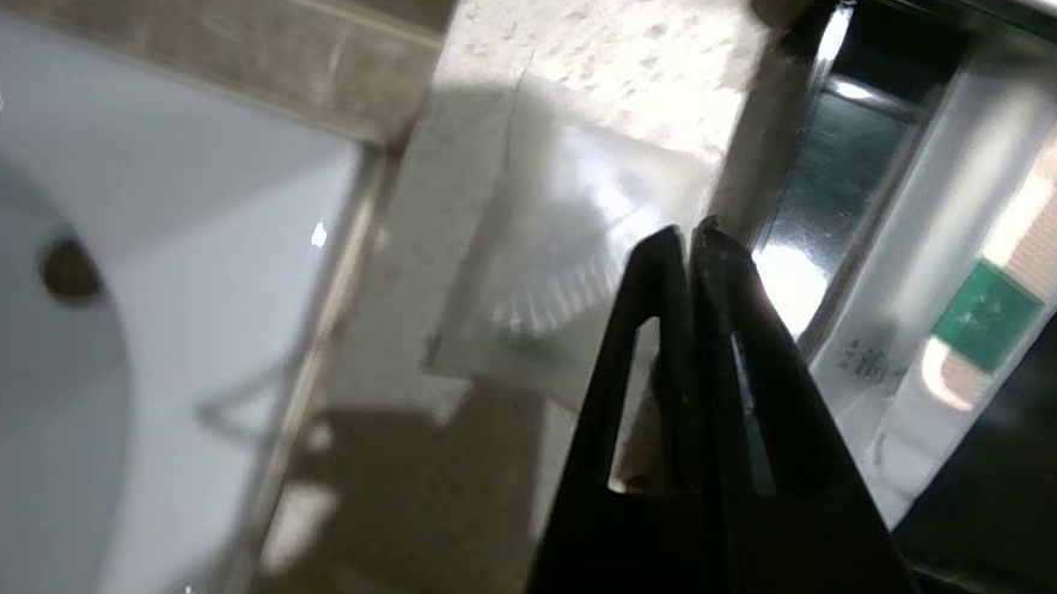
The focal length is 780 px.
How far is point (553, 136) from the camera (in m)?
0.26
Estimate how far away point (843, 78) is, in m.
0.24
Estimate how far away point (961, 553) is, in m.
0.25
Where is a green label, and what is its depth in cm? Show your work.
Pixel: (991, 308)
Edge pixels: (960, 354), (1013, 279)
Size in pixels = sqrt((1013 - 960)^2 + (354 - 279)^2) = 92 px
Real size: about 2.9 cm
Distance = focal length * real size / size in pixels = 780 * 2.9 / 92 = 24.6 cm
